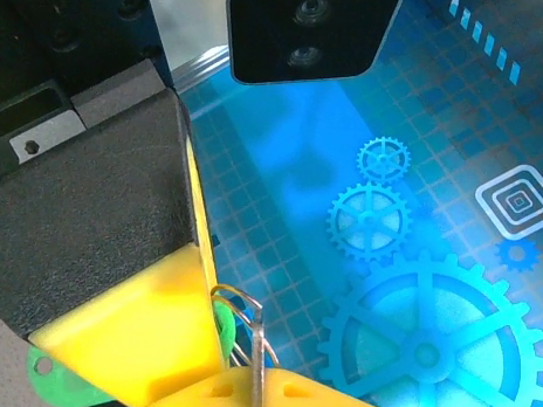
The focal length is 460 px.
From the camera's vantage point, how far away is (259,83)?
0.14 m

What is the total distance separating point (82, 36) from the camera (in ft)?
0.30

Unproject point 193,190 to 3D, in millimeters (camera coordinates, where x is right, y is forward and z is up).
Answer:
(-16, 94, 3)

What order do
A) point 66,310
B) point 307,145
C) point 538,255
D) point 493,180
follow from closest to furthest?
point 66,310
point 538,255
point 493,180
point 307,145

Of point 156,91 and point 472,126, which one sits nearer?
point 156,91

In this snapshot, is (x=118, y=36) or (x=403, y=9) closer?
(x=118, y=36)

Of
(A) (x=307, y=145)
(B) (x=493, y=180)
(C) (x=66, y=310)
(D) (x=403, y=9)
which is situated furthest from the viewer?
(D) (x=403, y=9)

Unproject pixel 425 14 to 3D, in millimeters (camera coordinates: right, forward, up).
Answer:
(263, 805, 323)

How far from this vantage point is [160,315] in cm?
8.6

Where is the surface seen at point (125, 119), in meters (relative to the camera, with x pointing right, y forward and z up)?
(-0.030, 0.094, 0.017)

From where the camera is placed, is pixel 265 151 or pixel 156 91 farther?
pixel 265 151

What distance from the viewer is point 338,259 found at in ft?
2.27

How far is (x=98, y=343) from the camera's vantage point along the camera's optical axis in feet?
0.27

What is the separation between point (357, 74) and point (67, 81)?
82mm

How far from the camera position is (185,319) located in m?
0.09

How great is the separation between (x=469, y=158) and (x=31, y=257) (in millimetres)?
713

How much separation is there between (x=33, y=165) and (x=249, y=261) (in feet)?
2.09

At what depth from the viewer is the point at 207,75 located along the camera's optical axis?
33.72 inches

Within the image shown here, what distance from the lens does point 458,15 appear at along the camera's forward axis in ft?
2.59

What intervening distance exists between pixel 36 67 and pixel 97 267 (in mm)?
45

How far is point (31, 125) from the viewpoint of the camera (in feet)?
0.32

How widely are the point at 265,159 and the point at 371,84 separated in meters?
0.22

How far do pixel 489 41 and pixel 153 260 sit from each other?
820 millimetres
